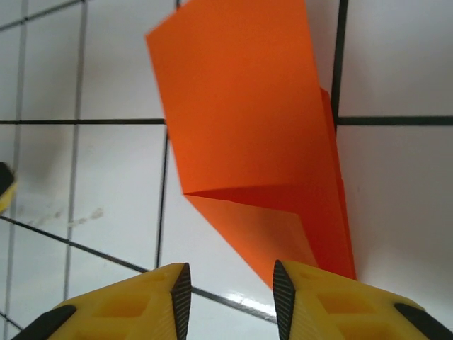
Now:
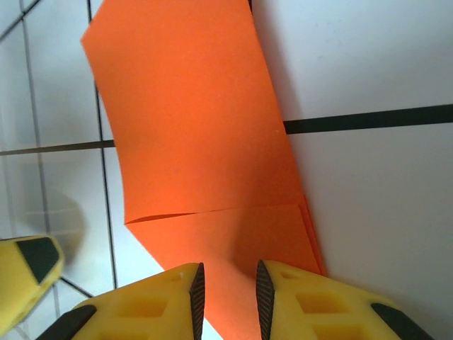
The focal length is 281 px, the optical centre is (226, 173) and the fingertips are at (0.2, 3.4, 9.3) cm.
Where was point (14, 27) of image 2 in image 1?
[68, 6]
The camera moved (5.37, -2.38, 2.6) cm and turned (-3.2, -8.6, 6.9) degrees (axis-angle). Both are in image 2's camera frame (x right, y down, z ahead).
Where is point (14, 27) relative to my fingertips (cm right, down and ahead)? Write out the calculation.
In image 1: (68, 6)
Lens distortion: small
Without the rotation = (68, 6) rotated by (3.2, 8.6, -6.9) degrees = (97, 15)
Parallax in x = 97 - 14 = 83 px
Pixels from centre = 97 - 226 = -129 px
Depth = (focal length * move right - pixels from centre * move ahead) / parallax = (281 * 5.37 - (-129) * 2.6) / 83 = (1508.97 - (-335.4)) / 83 = 1844.37 / 83 = 22.2 cm
Right of the camera ≈ -16.9 cm
Down from the camera ≈ -11.6 cm
Offset = (right, down, depth) - fingertips = (-16.9, -11.6, 22.2) - (0.2, 3.4, 9.3) = (-17.1, -15.0, 12.9) cm
Would closing now pinch that exact spot? no
